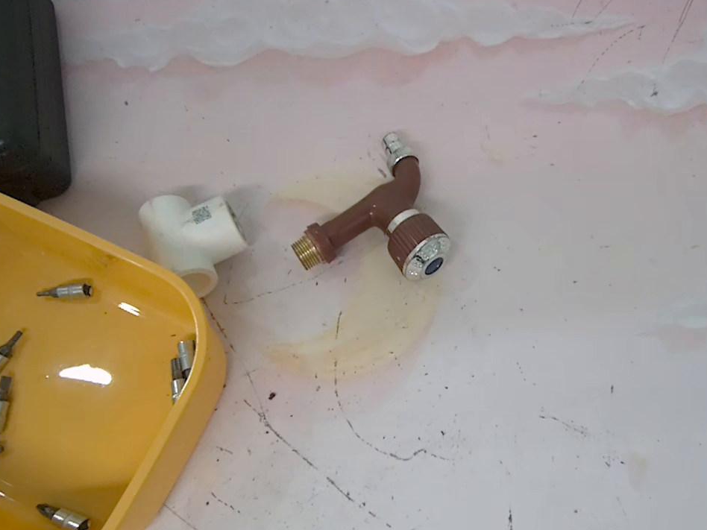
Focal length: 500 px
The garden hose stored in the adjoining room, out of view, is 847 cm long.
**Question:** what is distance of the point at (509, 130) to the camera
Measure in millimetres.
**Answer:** 389 mm.

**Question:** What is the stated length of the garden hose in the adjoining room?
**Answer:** 847 cm

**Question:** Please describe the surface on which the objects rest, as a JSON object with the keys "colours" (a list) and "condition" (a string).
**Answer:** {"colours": ["pale pink", "white"], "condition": "marked with dark scratches and specks"}

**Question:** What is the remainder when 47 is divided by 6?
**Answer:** 5

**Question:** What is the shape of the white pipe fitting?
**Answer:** The white pipe fitting is T-shaped, with three cylindrical openings.

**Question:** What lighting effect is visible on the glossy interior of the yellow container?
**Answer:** Bright white reflections

